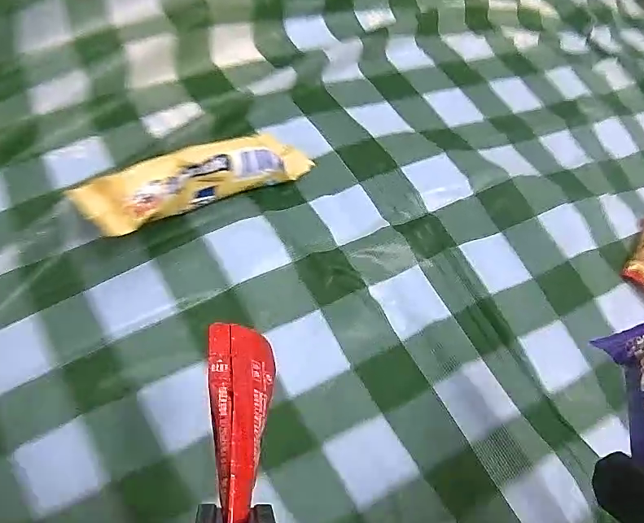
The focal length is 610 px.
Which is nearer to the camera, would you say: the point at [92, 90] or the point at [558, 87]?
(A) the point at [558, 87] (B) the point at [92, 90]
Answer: (B) the point at [92, 90]
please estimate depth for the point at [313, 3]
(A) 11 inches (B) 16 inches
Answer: (B) 16 inches
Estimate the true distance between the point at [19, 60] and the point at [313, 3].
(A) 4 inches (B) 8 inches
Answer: (B) 8 inches
